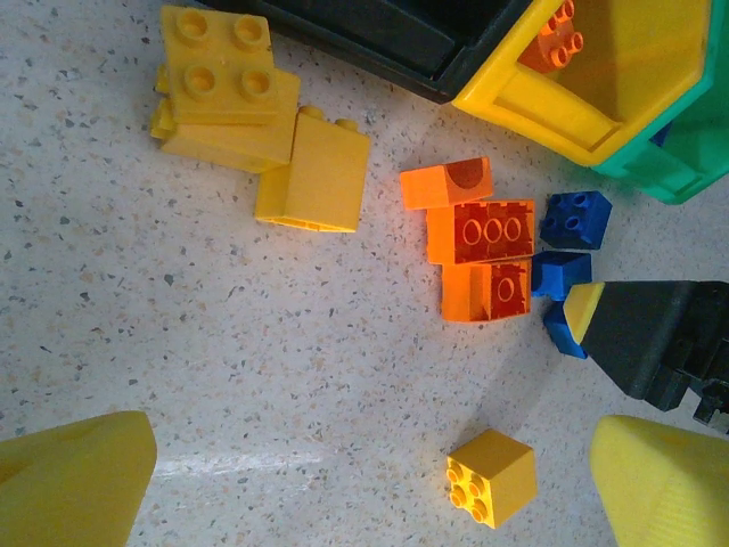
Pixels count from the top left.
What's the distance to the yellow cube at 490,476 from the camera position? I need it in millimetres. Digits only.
236
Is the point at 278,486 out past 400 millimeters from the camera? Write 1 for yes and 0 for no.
0
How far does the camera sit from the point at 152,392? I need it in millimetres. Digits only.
167
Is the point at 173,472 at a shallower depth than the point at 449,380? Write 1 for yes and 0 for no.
1
